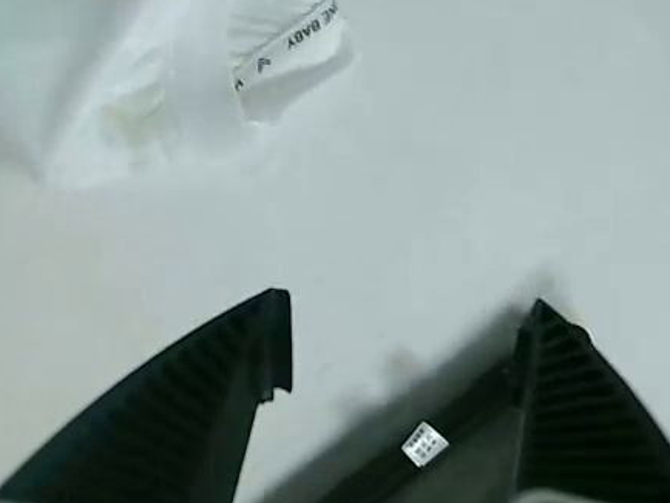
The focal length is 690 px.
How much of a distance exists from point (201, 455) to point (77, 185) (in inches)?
6.82

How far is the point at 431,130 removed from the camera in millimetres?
278

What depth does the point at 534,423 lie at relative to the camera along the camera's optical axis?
0.096 m

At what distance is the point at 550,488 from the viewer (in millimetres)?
85

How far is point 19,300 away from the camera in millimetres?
244

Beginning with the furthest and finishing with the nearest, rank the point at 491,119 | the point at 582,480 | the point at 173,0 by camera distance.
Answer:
the point at 491,119, the point at 173,0, the point at 582,480

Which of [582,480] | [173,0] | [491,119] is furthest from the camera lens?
[491,119]

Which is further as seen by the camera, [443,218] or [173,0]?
[443,218]

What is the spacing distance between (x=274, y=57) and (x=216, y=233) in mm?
69

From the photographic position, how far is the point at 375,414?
29.7cm

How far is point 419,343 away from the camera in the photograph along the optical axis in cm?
29.6

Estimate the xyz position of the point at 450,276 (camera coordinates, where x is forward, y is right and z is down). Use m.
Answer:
(0.294, 0.048, 0.011)

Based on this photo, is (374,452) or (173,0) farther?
(374,452)

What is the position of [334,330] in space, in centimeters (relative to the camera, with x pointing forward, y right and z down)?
(28.3, 0.0, 3.2)

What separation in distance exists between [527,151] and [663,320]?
0.368 feet

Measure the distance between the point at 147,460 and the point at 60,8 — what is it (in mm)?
187

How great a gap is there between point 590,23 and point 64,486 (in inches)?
10.89

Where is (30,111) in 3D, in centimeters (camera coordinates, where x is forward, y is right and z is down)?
(23.2, -10.2, -4.7)

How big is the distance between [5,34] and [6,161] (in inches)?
1.63

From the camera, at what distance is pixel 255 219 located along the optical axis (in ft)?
0.865

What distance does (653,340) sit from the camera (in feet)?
1.096

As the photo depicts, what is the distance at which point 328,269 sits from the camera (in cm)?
27.7
